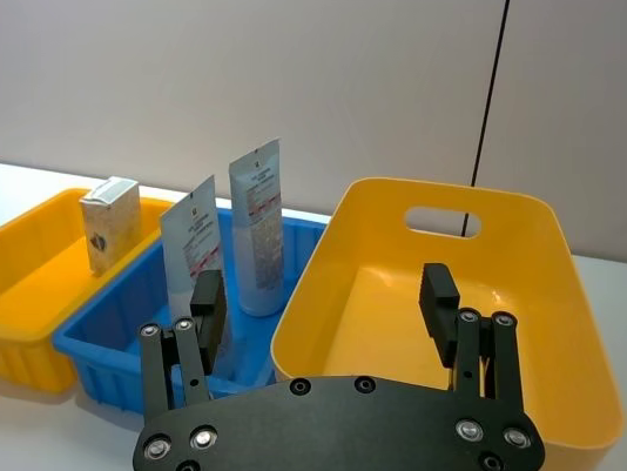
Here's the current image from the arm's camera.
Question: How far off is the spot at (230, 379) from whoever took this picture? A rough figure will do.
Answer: roughly 41 centimeters

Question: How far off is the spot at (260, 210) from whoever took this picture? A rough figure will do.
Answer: roughly 41 centimeters

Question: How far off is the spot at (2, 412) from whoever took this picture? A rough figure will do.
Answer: roughly 37 centimeters

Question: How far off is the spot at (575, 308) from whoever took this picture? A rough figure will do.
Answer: roughly 34 centimeters

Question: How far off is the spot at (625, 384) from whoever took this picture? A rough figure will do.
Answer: roughly 42 centimeters

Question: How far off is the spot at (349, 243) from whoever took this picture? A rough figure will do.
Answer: roughly 50 centimeters

